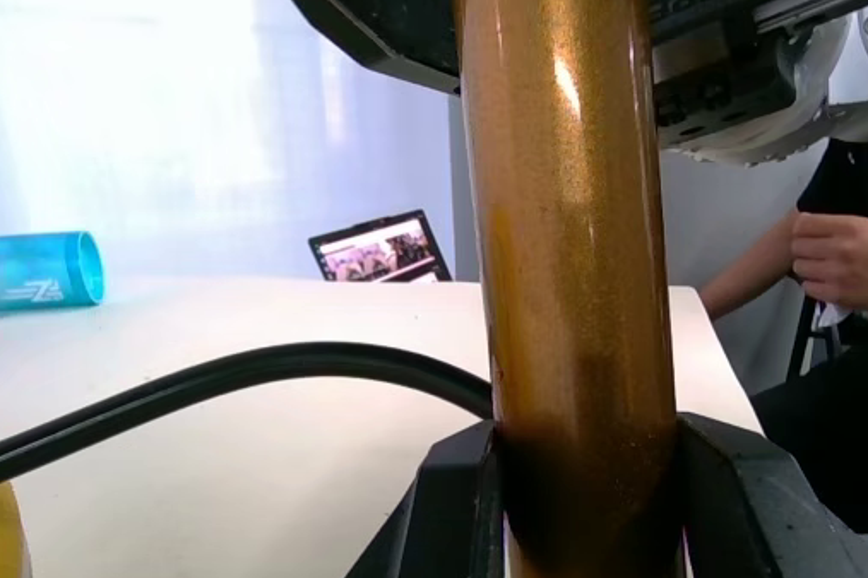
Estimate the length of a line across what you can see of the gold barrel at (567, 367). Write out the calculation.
Real span ≈ 2.4 cm
Opposite edges: (494, 373), (670, 359)
Span in the image = √((670 - 494)² + (373 - 359)²) = 177 px
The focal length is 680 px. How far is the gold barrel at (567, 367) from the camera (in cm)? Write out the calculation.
Depth = focal length · real span / span in the image = 680 · 2.4 / 177 = 9.2 cm
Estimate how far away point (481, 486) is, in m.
0.076
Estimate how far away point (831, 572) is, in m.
0.062
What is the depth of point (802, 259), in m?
0.714
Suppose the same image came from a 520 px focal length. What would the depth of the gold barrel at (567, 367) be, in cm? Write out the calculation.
Depth = focal length · real span / span in the image = 520 · 2.4 / 177 = 7.1 cm
